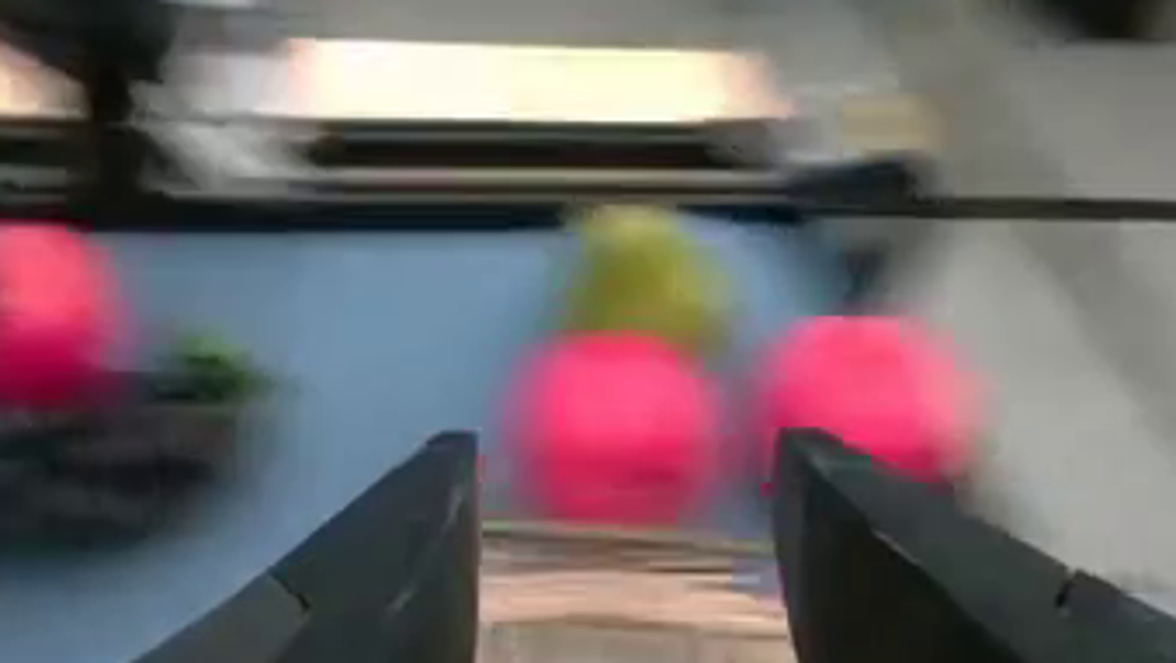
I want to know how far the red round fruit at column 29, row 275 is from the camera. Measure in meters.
0.424
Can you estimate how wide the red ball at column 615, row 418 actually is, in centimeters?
7.7
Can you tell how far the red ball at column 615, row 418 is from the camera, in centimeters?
40.6
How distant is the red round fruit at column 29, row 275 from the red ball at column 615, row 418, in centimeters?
22.6
